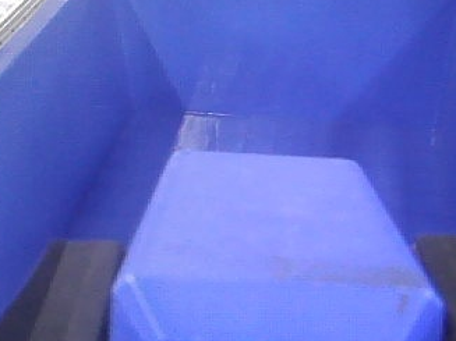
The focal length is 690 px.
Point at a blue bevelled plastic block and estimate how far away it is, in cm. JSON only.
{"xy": [274, 295], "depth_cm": 7.9}
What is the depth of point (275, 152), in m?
0.64
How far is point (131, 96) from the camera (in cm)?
67.8
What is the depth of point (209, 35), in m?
0.65
